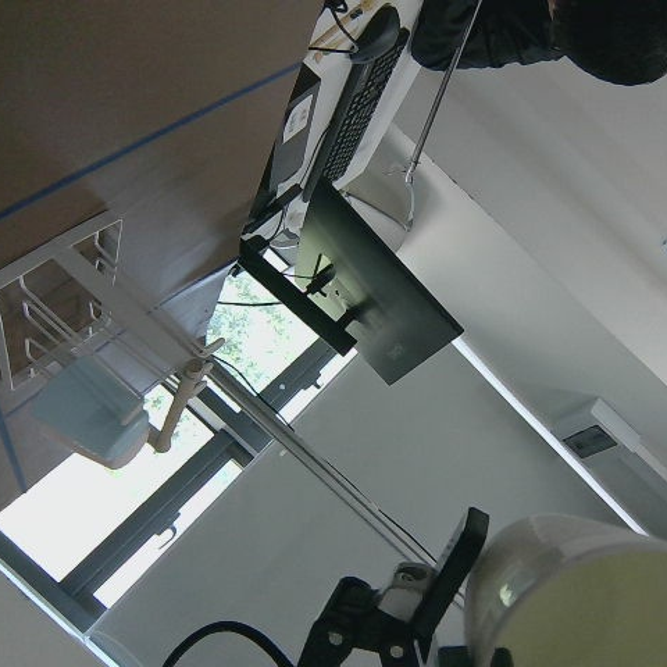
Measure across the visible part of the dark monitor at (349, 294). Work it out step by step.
Physical size: about 30.6 cm
Opposite edges: (301, 240), (415, 366)
Apparent size = sqrt((415 - 301)^2 + (366 - 240)^2) = 170 px
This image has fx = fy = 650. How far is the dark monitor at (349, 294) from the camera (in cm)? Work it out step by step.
Distance from the camera = focal length * physical size / apparent size = 650 * 30.6 / 170 = 117.0 cm
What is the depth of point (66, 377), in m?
0.57
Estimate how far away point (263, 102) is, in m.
0.70
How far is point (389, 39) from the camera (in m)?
1.07
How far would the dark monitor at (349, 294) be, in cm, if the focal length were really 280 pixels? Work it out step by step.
Distance from the camera = focal length * physical size / apparent size = 280 * 30.6 / 170 = 50.4 cm
